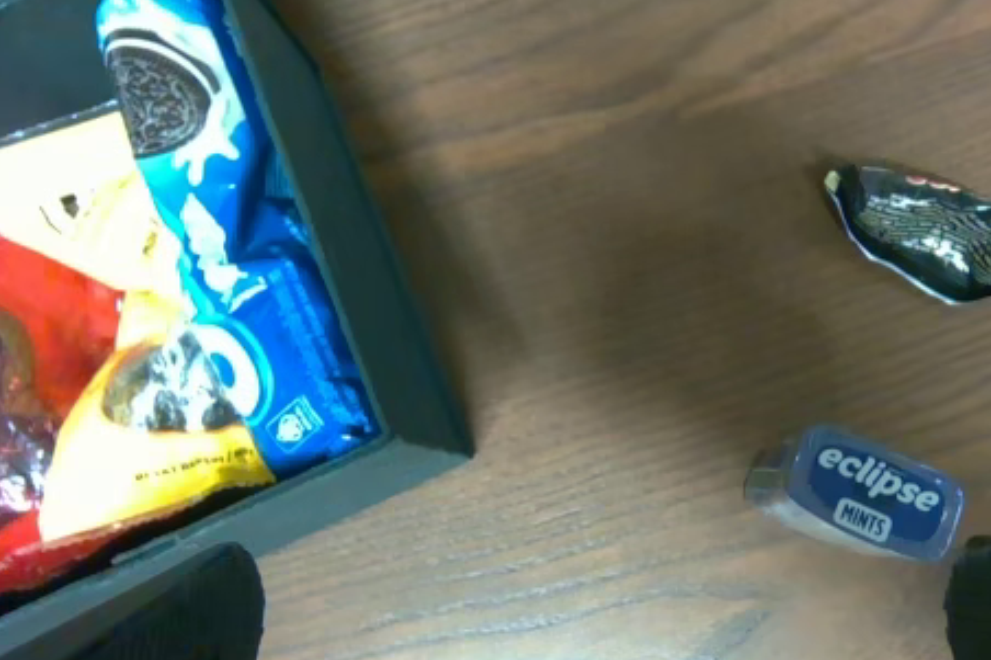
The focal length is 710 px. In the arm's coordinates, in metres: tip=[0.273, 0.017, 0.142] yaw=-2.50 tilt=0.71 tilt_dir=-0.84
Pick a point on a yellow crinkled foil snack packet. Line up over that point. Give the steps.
Yellow crinkled foil snack packet: at (154, 446)
Spot straight below the gripper: (634, 559)
Offset right in the image: about -0.142 m
Offset up in the image: about 0.032 m
Image right, in the arm's axes = (cos(yaw), sin(yaw)) = (cos(-2.50), sin(-2.50)) = (-0.801, -0.598)
Image up, in the arm's axes = (-sin(yaw), cos(yaw)) = (0.598, -0.801)
Move = offset right * image right + offset up * image up = -0.142 * (-0.801, -0.598) + 0.032 * (0.598, -0.801) = (0.133, 0.059) m
Goal = tip + move = (0.273, 0.017) + (0.133, 0.059) = (0.406, 0.076) m
Length of the move = sqrt(0.133^2 + 0.059^2) = 0.145 m
Lined up before moving (within 0.02 m)? 0.145 >= 0.02, so no
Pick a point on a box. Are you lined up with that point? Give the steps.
Box: at (3, 66)
Spot straight below the gripper: (634, 559)
Offset right in the image: about -0.204 m
Offset up in the image: about 0.154 m
Image right, in the arm's axes = (cos(yaw), sin(yaw)) = (cos(-2.50), sin(-2.50)) = (-0.801, -0.598)
Image up, in the arm's axes = (-sin(yaw), cos(yaw)) = (0.598, -0.801)
Move = offset right * image right + offset up * image up = -0.204 * (-0.801, -0.598) + 0.154 * (0.598, -0.801) = (0.255, -0.001) m
Goal = tip + move = (0.273, 0.017) + (0.255, -0.001) = (0.528, 0.016) m
Length of the move = sqrt(0.255^2 + (-0.001)^2) = 0.255 m
Lined up (within 0.02 m)? 0.255 >= 0.02, so no
